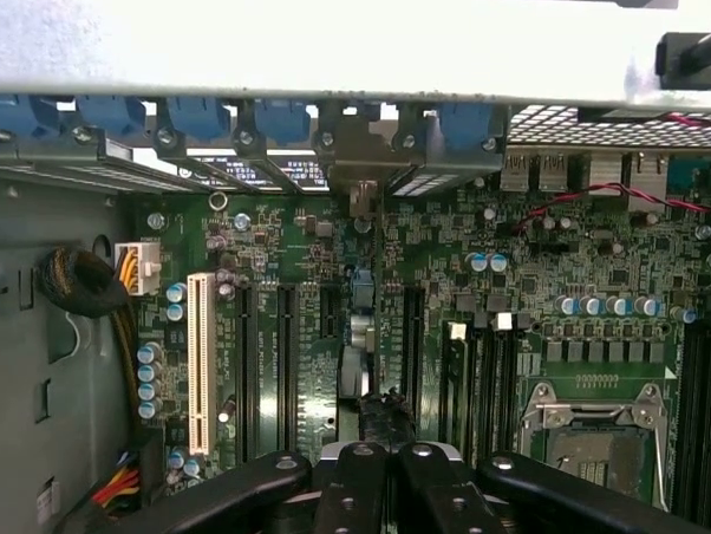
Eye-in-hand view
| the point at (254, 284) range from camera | 226 millimeters. |
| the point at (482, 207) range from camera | 227 millimeters. |
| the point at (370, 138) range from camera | 117 millimeters. |
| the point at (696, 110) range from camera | 79 millimeters. |
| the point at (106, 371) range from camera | 213 millimeters. |
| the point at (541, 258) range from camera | 229 millimeters. |
